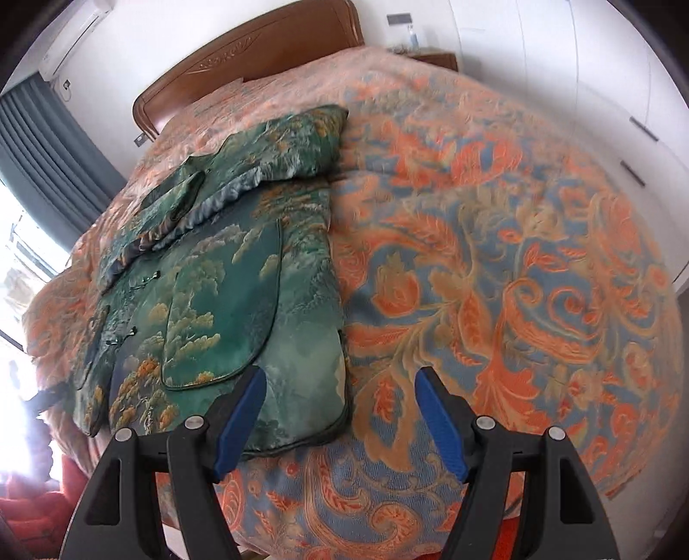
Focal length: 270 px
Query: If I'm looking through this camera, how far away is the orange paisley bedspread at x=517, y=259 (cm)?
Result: 17.6
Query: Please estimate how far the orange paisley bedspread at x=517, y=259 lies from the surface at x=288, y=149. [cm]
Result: 28.2
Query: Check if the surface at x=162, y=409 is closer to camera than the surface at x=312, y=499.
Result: No.
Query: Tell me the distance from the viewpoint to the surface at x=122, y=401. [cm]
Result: 19.1
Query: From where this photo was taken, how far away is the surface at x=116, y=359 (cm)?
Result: 22.6
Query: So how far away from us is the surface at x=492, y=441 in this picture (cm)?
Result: 6.1
